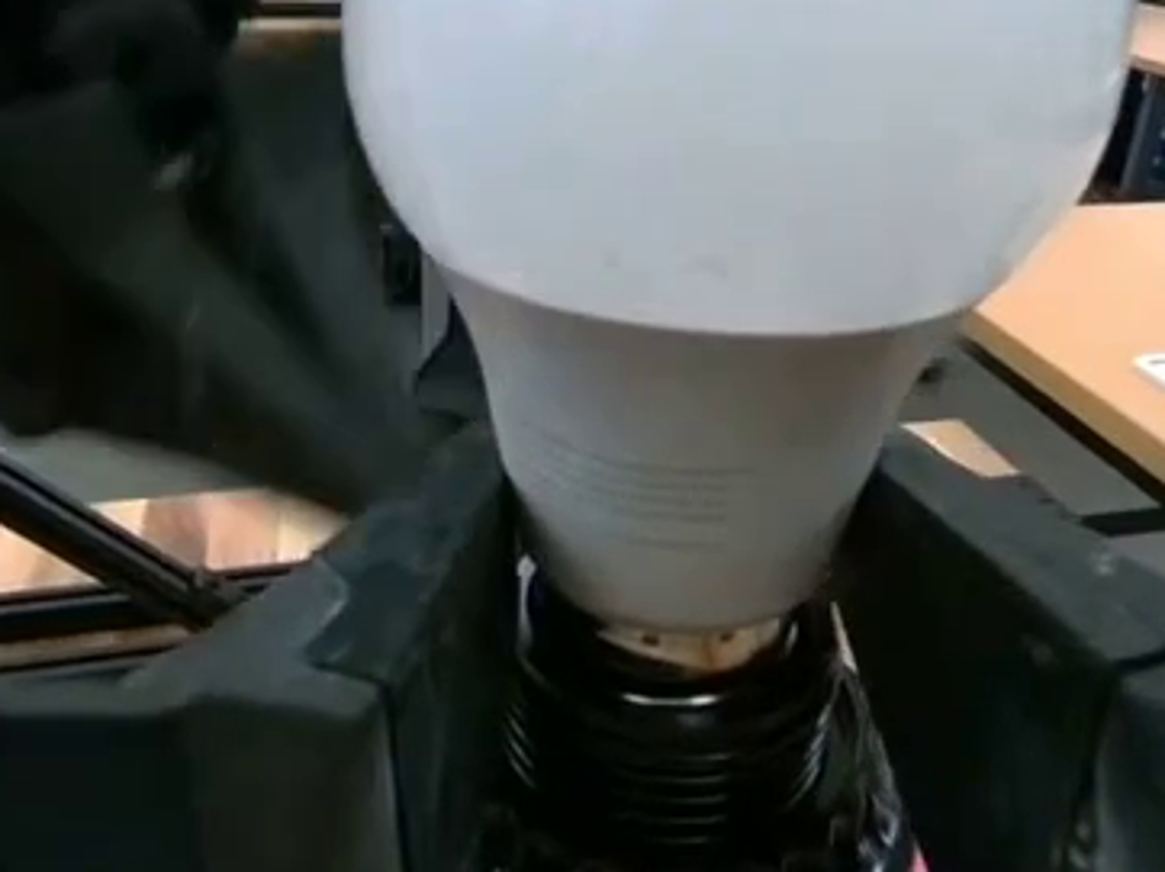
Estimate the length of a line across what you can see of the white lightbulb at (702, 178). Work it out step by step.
Physical size ≈ 4.9 cm
Edge pixels: (381, 178), (1086, 178)
Size in the image = 1086 - 381 = 705 px
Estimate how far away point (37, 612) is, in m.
0.57
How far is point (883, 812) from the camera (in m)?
0.11
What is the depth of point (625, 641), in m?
0.09
